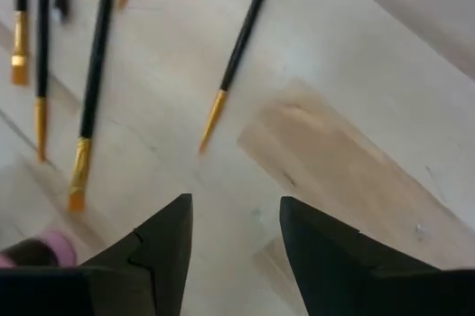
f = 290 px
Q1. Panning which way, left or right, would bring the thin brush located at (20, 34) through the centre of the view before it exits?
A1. left

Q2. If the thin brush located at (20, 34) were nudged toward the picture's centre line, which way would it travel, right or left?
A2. right

